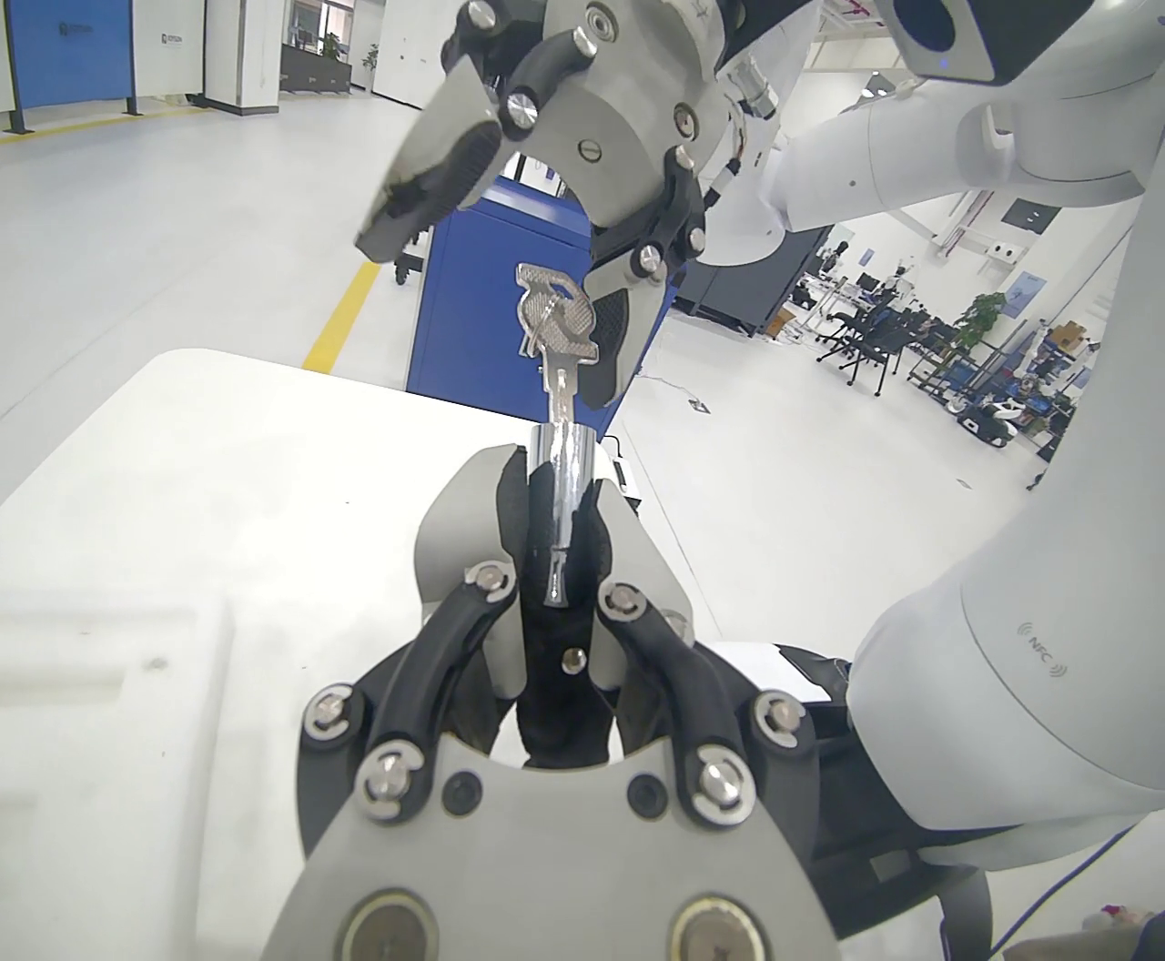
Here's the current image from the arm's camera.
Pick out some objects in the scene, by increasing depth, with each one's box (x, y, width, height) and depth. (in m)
blue cabinet: [407, 179, 211, 256], 1.130 m
dark gray cabinet: [675, 227, 157, 109], 4.313 m
black office chair: [816, 327, 102, 70], 4.851 m
black office chair: [815, 312, 56, 37], 5.045 m
dark gray cabinet: [279, 45, 72, 48], 5.081 m
green potted plant: [955, 292, 52, 60], 5.236 m

